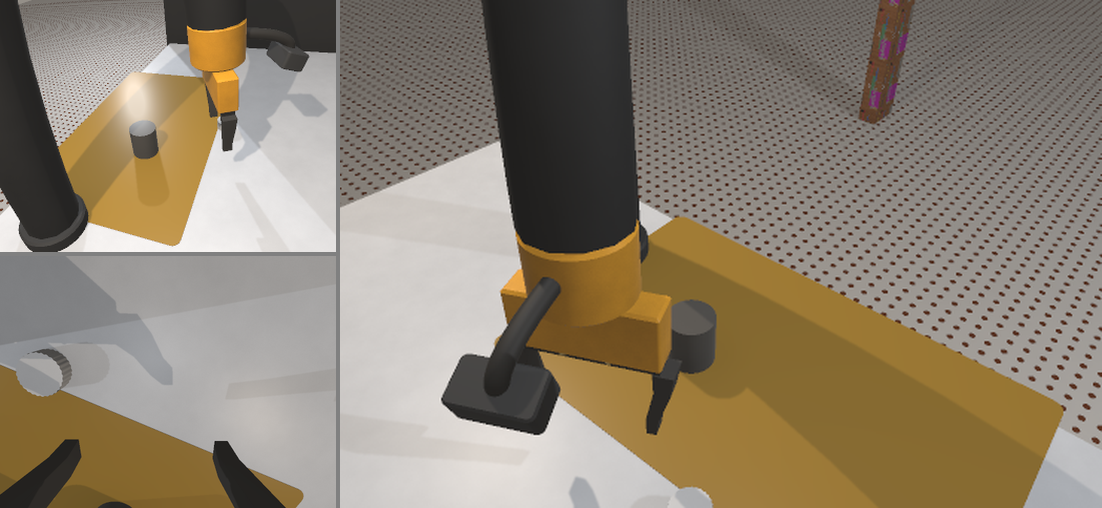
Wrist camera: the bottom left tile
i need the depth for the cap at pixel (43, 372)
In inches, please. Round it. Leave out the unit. 6
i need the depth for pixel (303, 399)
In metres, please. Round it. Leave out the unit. 0.18
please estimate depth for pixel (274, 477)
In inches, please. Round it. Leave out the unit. 8
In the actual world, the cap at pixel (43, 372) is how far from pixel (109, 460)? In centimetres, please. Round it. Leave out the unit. 10
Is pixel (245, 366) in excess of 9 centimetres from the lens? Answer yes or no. yes
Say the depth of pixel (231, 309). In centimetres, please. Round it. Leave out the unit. 16
